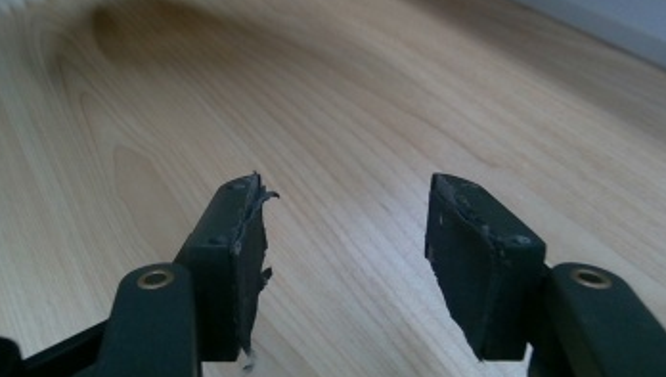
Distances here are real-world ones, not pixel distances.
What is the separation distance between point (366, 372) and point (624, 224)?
0.371 ft

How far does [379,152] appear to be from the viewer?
0.645 feet

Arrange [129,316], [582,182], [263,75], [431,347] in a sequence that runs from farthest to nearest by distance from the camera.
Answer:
[263,75]
[582,182]
[431,347]
[129,316]

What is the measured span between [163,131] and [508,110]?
17.7cm

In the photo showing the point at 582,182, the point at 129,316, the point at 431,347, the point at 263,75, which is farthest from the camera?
the point at 263,75

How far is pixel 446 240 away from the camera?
0.091 metres

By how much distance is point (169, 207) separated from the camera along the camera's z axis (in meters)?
0.200

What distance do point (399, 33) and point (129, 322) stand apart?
21.3 cm

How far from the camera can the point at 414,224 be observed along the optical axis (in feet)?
0.578

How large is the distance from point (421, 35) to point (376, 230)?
118 millimetres

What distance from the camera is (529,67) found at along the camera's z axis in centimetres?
20.7

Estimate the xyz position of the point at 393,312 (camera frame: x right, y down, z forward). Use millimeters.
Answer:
(23, 47, 160)

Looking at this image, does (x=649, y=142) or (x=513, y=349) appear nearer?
(x=513, y=349)

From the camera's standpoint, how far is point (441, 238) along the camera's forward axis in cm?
9.4

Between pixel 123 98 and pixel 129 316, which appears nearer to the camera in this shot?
pixel 129 316

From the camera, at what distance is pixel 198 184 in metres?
0.204

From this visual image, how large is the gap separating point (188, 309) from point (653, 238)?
0.171 m

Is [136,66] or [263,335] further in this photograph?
[136,66]

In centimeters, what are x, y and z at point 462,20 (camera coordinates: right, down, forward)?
(7.0, -9.2, 23.0)

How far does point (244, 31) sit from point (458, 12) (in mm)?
127

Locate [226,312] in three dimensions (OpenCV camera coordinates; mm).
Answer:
(-19, 22, 74)

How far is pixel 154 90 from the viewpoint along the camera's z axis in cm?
24.2

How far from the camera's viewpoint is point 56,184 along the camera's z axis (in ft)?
0.718
